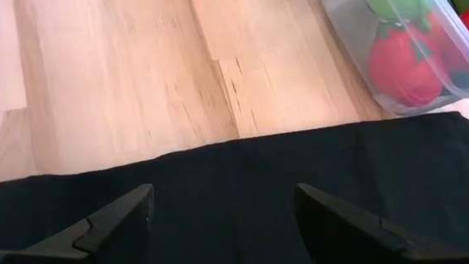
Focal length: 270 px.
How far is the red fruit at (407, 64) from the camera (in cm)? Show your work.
Real span ≈ 5.5 cm
Edge pixels: (371, 52), (445, 77)
Apparent span = √((445 − 371)² + (77 − 52)²) = 78 px
Distance = focal length × real span / apparent span = 270 × 5.5 / 78 = 19.0 cm
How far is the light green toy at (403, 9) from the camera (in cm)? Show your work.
Real span ≈ 3.7 cm
Edge pixels: (371, 9), (428, 9)
Apparent span = 428 − 371 = 57 px
Distance = focal length × real span / apparent span = 270 × 3.7 / 57 = 17.5 cm
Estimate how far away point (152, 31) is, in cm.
21.7
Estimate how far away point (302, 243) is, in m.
0.178
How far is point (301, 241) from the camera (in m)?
0.179
